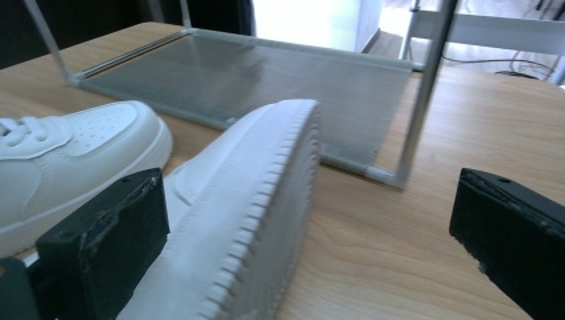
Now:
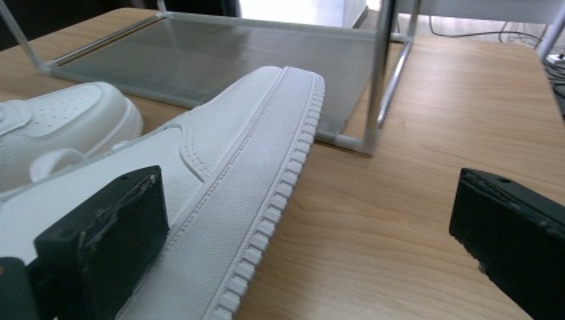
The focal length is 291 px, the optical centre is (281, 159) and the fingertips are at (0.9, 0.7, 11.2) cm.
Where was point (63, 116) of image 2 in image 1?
[100, 136]
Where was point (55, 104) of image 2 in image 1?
[93, 123]
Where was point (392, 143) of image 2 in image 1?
[423, 177]
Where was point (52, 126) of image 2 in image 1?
[90, 145]
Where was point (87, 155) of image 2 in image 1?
[119, 174]
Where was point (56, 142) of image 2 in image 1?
[93, 161]
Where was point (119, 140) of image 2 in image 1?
[150, 161]
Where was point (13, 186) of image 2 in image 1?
[53, 205]
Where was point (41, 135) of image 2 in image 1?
[80, 154]
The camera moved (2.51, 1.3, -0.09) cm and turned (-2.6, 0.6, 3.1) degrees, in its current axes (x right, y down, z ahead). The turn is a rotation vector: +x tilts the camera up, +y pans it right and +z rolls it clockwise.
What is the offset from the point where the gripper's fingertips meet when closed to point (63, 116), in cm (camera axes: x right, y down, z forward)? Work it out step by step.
In image 1: (100, 136)
Lens distortion: small
Corrected for the turn = (100, 136) rotated by (2.6, -0.6, -3.1) degrees = (94, 132)
Shift in x = 94 - 63 = 31 px
Pixels from centre = 94 - 281 = -187 px
Depth = (focal length · move right - pixels from centre · move ahead) / shift = (291 · 2.51 - (-187) · (-0.09)) / 31 = (730.41 - 16.83) / 31 = 713.58 / 31 = 23.0 cm
Right of the camera ≈ -17.5 cm
Down from the camera ≈ -3.4 cm
From the fingertips = (right, down, depth) - fingertips = (-17.5, -3.4, 23.0) - (0.9, 0.7, 11.2) = (-18.4, -4.1, 11.8) cm
Between the fingers? no
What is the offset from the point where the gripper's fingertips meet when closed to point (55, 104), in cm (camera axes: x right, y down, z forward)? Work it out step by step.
In image 1: (93, 123)
Lens distortion: small
Corrected for the turn = (93, 123) rotated by (2.6, -0.6, -3.1) degrees = (85, 120)
Shift in x = 85 - 55 = 30 px
Pixels from centre = 85 - 281 = -196 px
Depth = (focal length · move right - pixels from centre · move ahead) / shift = (291 · 2.51 - (-196) · (-0.09)) / 30 = (730.41 - 17.64) / 30 = 712.77 / 30 = 23.8 cm
Right of the camera ≈ -18.8 cm
Down from the camera ≈ -4.5 cm
From the fingertips = (right, down, depth) - fingertips = (-18.8, -4.5, 23.8) - (0.9, 0.7, 11.2) = (-19.7, -5.2, 12.6) cm
Between the fingers? no
